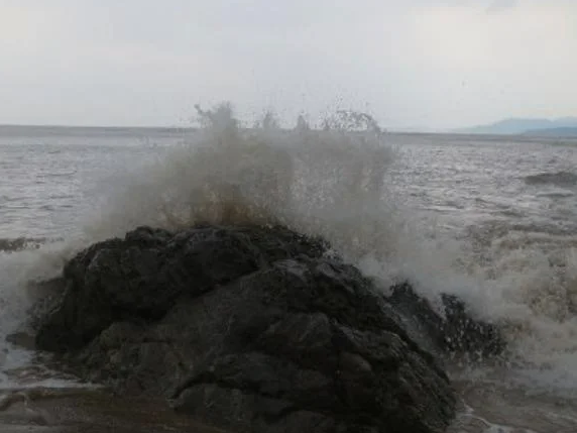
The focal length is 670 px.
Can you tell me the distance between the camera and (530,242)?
1090 cm

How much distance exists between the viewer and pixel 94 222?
760cm

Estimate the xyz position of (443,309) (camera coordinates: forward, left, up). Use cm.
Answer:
(693, -156, -94)

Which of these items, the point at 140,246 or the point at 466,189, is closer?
the point at 140,246

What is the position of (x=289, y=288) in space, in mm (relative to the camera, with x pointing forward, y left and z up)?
(5037, -2, -534)

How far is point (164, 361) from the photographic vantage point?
5.37m

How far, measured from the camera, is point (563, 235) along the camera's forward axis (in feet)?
39.3

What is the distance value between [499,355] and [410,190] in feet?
45.8

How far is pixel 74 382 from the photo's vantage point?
5465 mm

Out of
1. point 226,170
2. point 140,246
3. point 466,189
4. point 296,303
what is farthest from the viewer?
point 466,189

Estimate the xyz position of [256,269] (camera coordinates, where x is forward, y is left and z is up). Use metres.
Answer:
(5.63, 0.27, -0.45)

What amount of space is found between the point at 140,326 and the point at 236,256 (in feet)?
3.44

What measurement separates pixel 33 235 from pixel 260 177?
5343mm

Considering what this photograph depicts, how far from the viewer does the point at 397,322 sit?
5.45 m

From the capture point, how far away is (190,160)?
24.4ft

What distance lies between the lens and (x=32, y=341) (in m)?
6.46

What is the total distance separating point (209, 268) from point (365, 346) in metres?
1.55

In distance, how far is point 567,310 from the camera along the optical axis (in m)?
7.61

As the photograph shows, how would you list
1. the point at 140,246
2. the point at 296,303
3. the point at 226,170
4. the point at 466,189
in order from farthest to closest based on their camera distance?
the point at 466,189 → the point at 226,170 → the point at 140,246 → the point at 296,303

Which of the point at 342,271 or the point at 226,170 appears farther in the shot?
the point at 226,170

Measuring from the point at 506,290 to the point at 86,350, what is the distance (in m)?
4.66

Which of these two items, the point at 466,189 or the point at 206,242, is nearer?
the point at 206,242

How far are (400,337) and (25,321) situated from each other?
13.0ft
